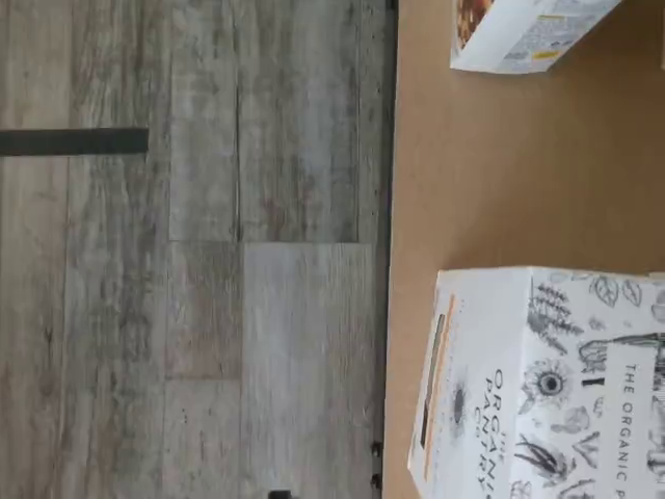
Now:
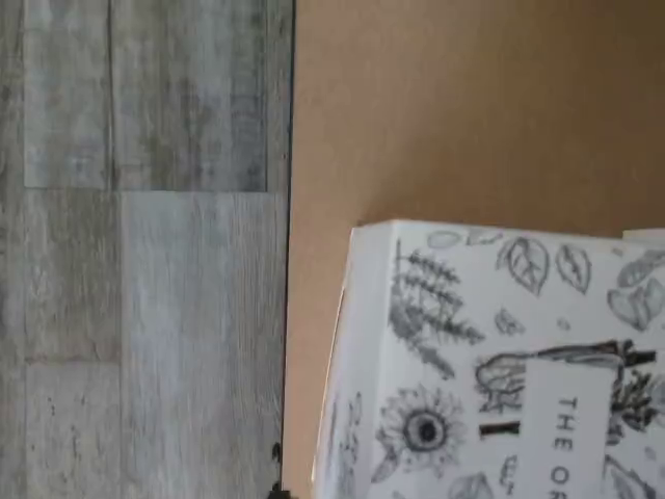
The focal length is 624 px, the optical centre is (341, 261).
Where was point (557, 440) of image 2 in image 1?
[625, 387]
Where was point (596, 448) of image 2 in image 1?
[647, 392]
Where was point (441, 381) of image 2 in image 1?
[559, 355]
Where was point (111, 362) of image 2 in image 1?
[234, 379]
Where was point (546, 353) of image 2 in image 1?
[618, 340]
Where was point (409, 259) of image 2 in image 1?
[538, 288]
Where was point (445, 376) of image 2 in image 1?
[561, 353]
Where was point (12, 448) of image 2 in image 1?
[152, 450]
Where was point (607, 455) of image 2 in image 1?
[653, 396]
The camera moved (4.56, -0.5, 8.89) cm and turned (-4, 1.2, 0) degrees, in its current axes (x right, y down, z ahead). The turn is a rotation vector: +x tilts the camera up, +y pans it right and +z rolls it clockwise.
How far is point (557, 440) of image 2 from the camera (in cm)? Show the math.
Same point in image 1: (625, 387)
Lens distortion: small
Without the rotation = (625, 387) rotated by (4, -1.2, 0) degrees = (606, 341)
Shift in y = 341 − 440 = -99 px
Pixels from centre = 341 − 261 = 80 px
Depth = (focal length × move down − pixels from centre × move ahead) ÷ shift = (624 × (-0.5) − 80 × 8.89) ÷ (-99) = (-312 − 711.2) ÷ (-99) = -1023.2 ÷ (-99) = 10.3 cm
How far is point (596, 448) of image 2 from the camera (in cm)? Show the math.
Same point in image 1: (647, 392)
Lens distortion: small
Without the rotation = (647, 392) rotated by (4, -1.2, 0) degrees = (627, 346)
Shift in y = 346 − 448 = -102 px
Pixels from centre = 346 − 261 = 85 px
Depth = (focal length × move down − pixels from centre × move ahead) ÷ shift = (624 × (-0.5) − 85 × 8.89) ÷ (-102) = (-312 − 755.65) ÷ (-102) = -1067.65 ÷ (-102) = 10.5 cm
